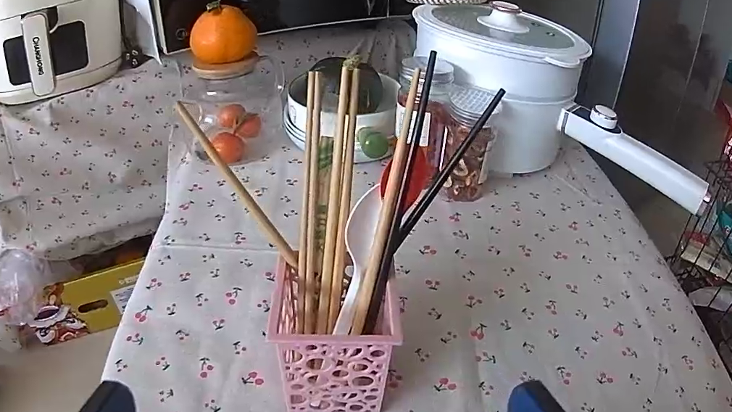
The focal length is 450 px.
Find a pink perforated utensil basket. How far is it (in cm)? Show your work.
Location: (333, 374)
Opposite edges: (266, 334), (391, 354)
Span in pixels = sqrt((391 - 266)**2 + (354 - 334)**2) = 127 px
Real span ~ 7.5 cm
Depth = focal length * real span / span in pixels = 450 * 7.5 / 127 = 26.6 cm
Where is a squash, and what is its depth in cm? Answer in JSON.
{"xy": [224, 34], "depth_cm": 45.5}
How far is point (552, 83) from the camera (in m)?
0.42
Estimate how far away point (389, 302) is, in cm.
26.5
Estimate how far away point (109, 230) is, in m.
0.67
